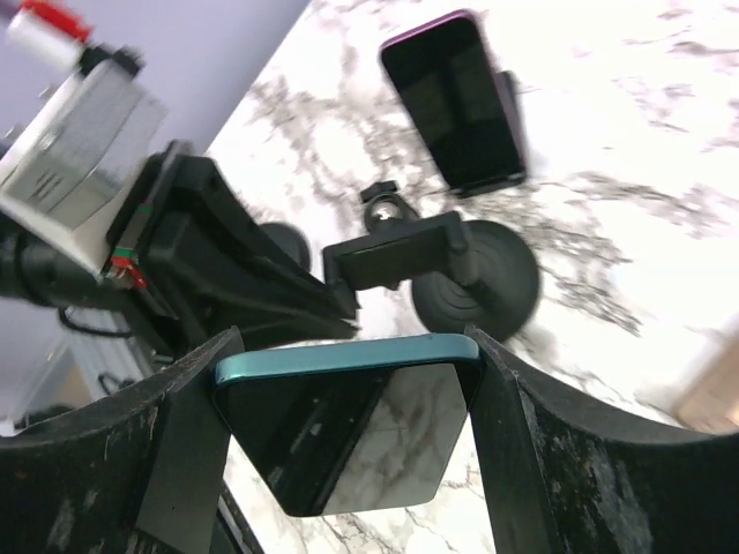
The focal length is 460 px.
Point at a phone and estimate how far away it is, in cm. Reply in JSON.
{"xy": [348, 427], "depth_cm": 12.4}
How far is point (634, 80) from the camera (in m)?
0.370
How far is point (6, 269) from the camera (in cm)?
20.7
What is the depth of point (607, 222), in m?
0.356
